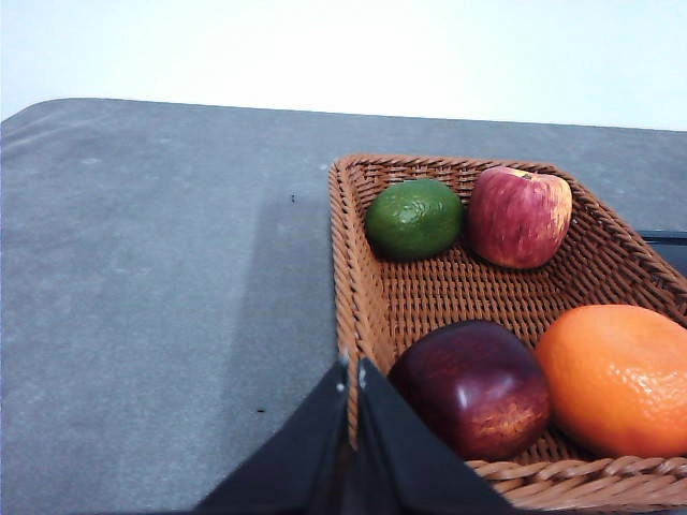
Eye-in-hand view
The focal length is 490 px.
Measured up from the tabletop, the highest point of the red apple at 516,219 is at 8.1cm.
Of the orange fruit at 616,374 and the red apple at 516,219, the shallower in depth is the orange fruit.
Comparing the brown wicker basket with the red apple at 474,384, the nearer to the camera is the red apple.
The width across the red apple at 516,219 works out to 6.7cm.
